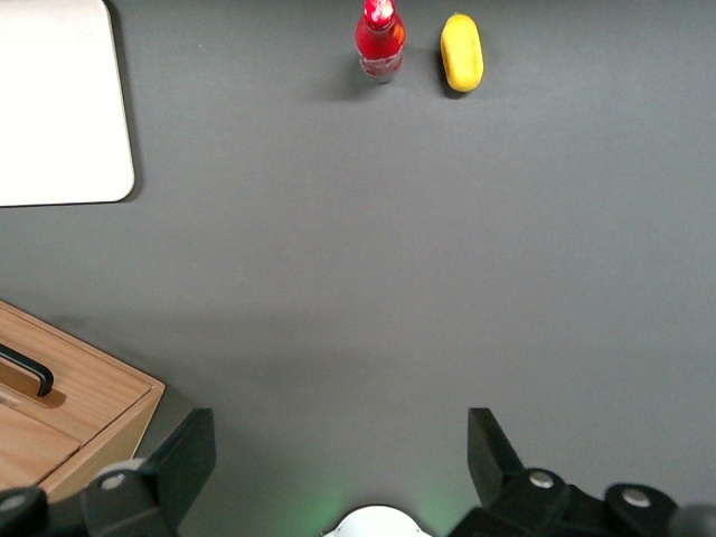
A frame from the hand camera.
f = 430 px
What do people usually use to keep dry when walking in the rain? An umbrella
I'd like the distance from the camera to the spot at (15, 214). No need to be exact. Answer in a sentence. It's about 60cm away.
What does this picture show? It shows a grey surface with a red bottle, a yellow oblong object, a white panel and a wooden box or drawer unit, seen past black gripper parts.
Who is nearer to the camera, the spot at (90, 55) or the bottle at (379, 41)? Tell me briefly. the bottle at (379, 41)
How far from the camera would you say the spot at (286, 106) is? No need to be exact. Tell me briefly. Looks like 56cm.
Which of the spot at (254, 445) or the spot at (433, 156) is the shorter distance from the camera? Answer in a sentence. The spot at (433, 156) is nearer the lens.
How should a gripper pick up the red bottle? Gently, around its sides
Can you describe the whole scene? A plain grey surface is mostly empty, with a red bottle and a yellow oblong object near the top. A white panel with rounded corners is at the upper left, and a light wooden piece with a black handle is at the lower left. Black gripper parts reach in along the bottom, with a white rounded object between them.
